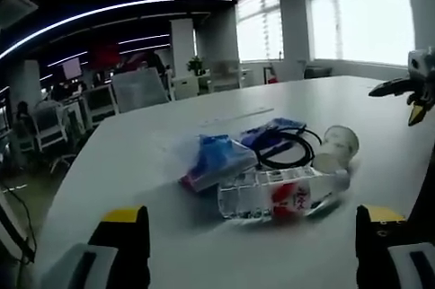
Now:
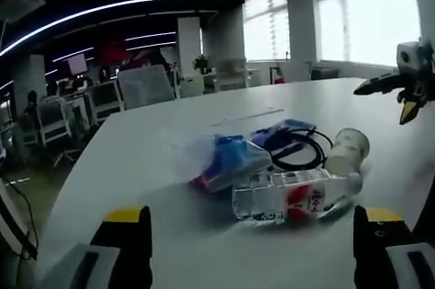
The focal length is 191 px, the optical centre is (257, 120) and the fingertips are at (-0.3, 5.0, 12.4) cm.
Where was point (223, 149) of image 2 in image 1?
[208, 149]
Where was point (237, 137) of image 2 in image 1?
[222, 137]
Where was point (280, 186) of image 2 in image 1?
[265, 184]
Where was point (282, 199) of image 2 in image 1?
[267, 197]
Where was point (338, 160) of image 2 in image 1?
[325, 157]
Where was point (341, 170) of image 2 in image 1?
[328, 167]
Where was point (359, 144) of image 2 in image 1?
[347, 141]
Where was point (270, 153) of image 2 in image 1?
[258, 151]
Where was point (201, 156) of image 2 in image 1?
[187, 157]
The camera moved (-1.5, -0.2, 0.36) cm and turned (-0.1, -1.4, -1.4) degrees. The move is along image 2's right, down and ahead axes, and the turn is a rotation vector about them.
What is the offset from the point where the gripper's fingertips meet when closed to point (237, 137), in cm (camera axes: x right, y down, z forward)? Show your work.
Match in image 1: (222, 137)
Lens distortion: small
Without the rotation = (222, 137) rotated by (0.1, 1.4, 1.4) degrees = (226, 136)
Disparity in x = 226 - 237 = -11 px
Pixels from centre = 226 - 257 = -31 px
Depth = (focal length * move right - pixels from centre * move ahead) / disparity = (191 * (-1.5) - (-31) * 0.36) / (-11) = (-286.5 - (-11.16)) / (-11) = -275.34 / (-11) = 25.0 cm
Right of the camera = (x - centre x) * depth / focal length = (237 - 257) * 25.0 / 191 = -2.6 cm
Down from the camera = (y - centre y) * depth / focal length = (137 - 120) * 25.0 / 191 = 2.2 cm
Offset = (right, down, depth) - fingertips = (-2.6, 2.2, 25.0) - (-0.3, 5.0, 12.4) = (-2.3, -2.8, 12.6) cm
Between the fingers? no
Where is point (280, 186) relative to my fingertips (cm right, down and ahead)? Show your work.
Match in image 1: (265, 184)
Lens distortion: too large to triangulate
Depth by eye: about 21.3 cm
Right of the camera: about 2.7 cm
Down from the camera: about 7.7 cm
Offset = (right, down, depth) - fingertips = (2.7, 7.7, 21.3) - (-0.3, 5.0, 12.4) = (3.0, 2.7, 8.9) cm
Between the fingers? no
